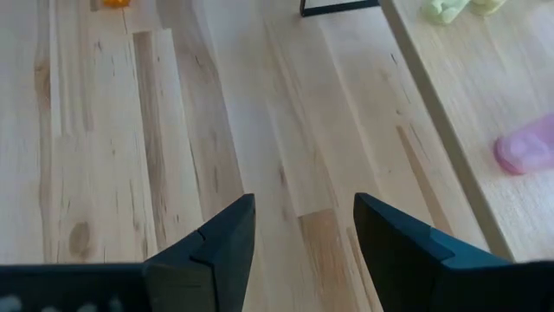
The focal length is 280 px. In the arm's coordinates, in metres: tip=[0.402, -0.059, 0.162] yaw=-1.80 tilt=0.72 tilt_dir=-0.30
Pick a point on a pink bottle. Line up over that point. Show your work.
Pink bottle: pixel (524, 148)
Spot straight below the gripper: (283, 239)
Offset right in the picture ≈ 0.121 m
Offset up in the picture ≈ 0.037 m
Picture right, in the arm's axes = (cos(yaw), sin(yaw)) = (cos(-1.80), sin(-1.80)) = (-0.227, -0.974)
Picture up, in the arm's axes = (-sin(yaw), cos(yaw)) = (0.974, -0.227)
Move = offset right × picture right + offset up × picture up = 0.121 × (-0.227, -0.974) + 0.037 × (0.974, -0.227) = (0.009, -0.126) m
New position = tip + move = (0.402, -0.059) + (0.009, -0.126) = (0.411, -0.185) m
Length of the move = √(0.009² + (-0.126)²) = 0.126 m
Lined up before moving (within 0.02 m)? 0.126 ≥ 0.02, so no
